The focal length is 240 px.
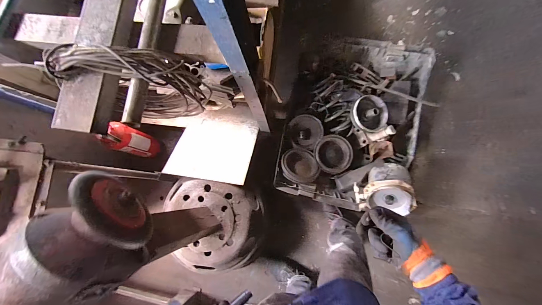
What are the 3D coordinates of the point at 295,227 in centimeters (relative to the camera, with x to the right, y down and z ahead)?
(13.8, 41.8, 136.1)

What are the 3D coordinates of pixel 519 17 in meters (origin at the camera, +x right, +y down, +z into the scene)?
(1.440, -0.785, 1.418)

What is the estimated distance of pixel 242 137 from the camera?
1297 mm

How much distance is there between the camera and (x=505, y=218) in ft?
4.223

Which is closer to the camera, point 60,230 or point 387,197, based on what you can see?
point 60,230

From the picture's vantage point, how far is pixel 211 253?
109.3cm

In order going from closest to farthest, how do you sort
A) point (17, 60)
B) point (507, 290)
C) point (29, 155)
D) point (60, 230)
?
1. point (60, 230)
2. point (29, 155)
3. point (17, 60)
4. point (507, 290)

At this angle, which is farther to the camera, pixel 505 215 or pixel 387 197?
pixel 505 215

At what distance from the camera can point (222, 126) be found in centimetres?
133.0

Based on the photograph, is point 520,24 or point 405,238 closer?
point 405,238

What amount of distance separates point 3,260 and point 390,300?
4.666 feet

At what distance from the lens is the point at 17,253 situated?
30.9cm

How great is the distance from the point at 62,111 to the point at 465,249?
5.933 ft

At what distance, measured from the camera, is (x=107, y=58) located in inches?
20.46

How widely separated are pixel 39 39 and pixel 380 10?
1.634m

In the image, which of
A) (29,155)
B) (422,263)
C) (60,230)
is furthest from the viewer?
(29,155)

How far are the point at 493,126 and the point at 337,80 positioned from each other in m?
0.876

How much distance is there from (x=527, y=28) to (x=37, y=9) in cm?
231.1

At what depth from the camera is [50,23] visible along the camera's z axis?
0.659m

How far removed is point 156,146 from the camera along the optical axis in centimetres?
143.0

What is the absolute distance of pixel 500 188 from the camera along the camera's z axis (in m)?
1.292

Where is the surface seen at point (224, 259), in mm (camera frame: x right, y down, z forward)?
(-207, 477, 1089)

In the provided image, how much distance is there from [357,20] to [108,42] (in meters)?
1.474
